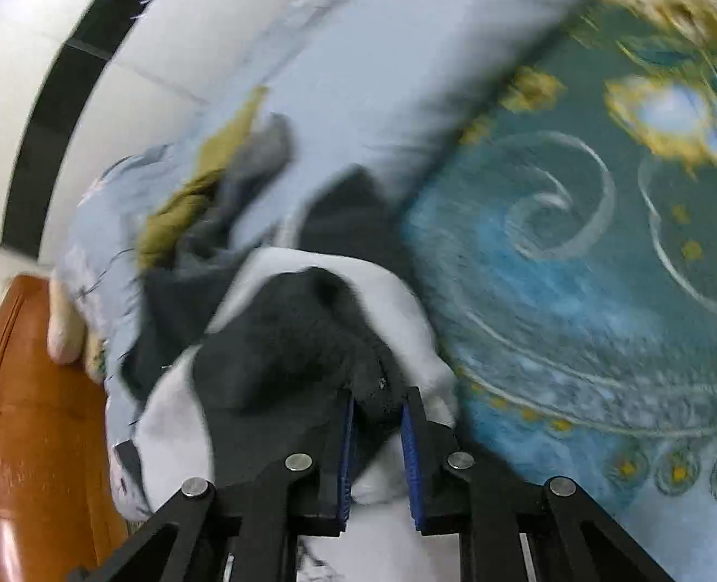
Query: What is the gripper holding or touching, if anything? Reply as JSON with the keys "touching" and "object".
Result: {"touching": true, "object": "dark grey and white fabric"}
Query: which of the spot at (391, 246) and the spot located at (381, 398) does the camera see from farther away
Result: the spot at (391, 246)
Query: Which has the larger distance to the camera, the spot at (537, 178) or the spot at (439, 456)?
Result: the spot at (537, 178)
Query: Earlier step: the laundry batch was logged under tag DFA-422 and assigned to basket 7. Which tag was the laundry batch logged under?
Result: The laundry batch was logged under tag DFA-422.
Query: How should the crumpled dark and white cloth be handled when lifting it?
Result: Pinch a raised fold firmly and lift slowly so the other fabric isn't dragged along.
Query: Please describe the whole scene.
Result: A black gripper with two jaws reaches in from the bottom of the view towards a crumpled pile of fabric. The cloth lies on a teal and blue patterned surface with swirls and yellow details, next to pale blue fabric and a mustard-coloured piece. Pale tiles with a dark stripe and a shiny brown object can be seen on the left.
